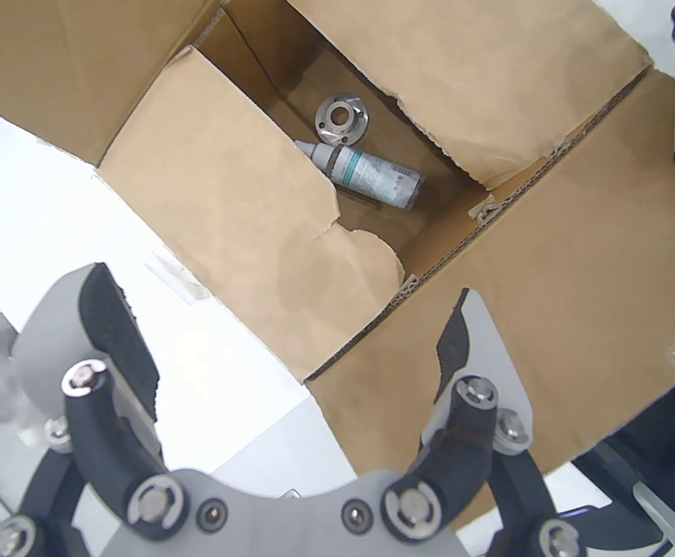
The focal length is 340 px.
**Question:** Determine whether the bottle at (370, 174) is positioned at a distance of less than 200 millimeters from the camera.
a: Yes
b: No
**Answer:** b

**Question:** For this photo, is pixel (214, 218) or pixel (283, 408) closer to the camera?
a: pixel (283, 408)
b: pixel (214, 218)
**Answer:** b

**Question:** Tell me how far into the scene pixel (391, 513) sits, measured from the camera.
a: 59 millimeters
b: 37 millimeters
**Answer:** a

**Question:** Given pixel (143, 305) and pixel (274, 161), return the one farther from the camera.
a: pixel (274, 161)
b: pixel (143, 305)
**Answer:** b

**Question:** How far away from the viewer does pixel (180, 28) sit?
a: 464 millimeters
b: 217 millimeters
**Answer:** b

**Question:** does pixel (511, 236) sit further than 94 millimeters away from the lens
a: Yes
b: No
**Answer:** a

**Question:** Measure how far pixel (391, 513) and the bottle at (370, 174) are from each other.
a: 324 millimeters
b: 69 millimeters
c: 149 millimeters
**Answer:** a

